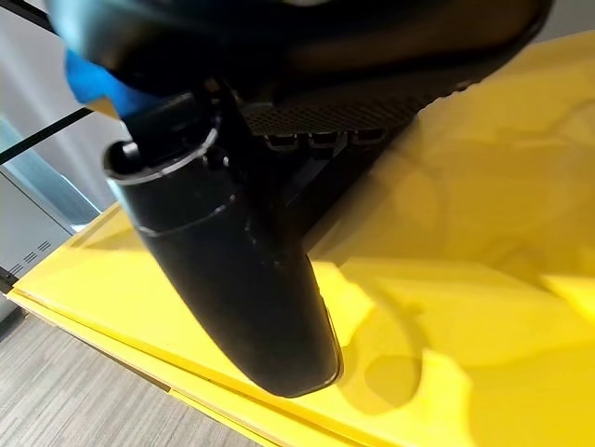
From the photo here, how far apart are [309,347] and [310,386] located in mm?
13

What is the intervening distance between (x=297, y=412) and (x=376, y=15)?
0.150m

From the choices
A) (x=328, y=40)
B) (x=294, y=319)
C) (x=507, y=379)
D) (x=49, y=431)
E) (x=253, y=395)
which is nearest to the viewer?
(x=328, y=40)

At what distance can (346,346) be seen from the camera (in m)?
0.146

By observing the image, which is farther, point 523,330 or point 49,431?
point 49,431

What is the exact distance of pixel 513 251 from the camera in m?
0.147

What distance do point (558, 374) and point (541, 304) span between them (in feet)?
0.102

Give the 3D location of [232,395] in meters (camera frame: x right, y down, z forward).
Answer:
(-0.035, 0.090, 0.154)

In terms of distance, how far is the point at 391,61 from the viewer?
0.046m

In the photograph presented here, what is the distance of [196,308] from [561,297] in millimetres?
150

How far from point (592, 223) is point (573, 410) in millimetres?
96

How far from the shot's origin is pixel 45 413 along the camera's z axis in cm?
111.7

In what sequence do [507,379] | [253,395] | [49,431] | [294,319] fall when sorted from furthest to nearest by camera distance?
[49,431]
[253,395]
[507,379]
[294,319]

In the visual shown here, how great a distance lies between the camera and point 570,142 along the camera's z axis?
186mm

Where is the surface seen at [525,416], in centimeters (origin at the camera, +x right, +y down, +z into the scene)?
(8.2, 6.6, 9.8)

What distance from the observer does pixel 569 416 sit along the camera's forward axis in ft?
0.305

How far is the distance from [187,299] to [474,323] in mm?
128

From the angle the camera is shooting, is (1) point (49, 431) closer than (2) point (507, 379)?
No

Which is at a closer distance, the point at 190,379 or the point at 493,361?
the point at 493,361

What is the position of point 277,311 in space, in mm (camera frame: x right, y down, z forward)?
(-4, 18, 62)

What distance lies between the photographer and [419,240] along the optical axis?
181 millimetres

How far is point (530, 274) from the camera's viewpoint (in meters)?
0.135

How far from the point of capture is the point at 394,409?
116 mm
